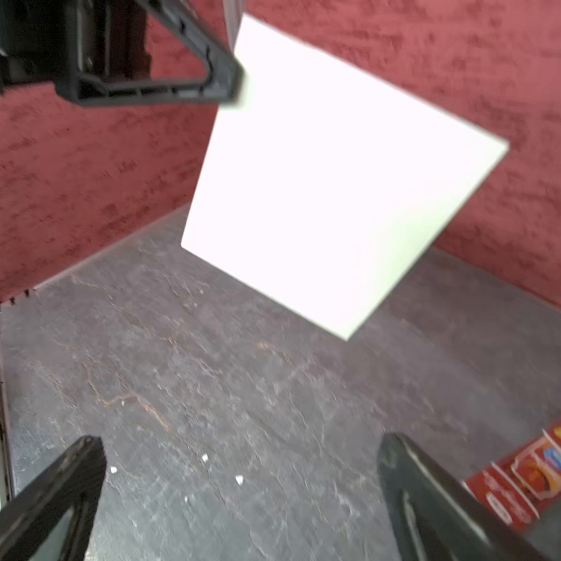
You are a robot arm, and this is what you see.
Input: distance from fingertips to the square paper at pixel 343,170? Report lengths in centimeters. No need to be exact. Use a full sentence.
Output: The distance from the fingertips to the square paper at pixel 343,170 is 12 centimeters.
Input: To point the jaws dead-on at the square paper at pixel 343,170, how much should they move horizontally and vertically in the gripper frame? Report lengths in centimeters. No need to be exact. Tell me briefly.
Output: Go 5 centimeters to the right and 6 centimeters up.
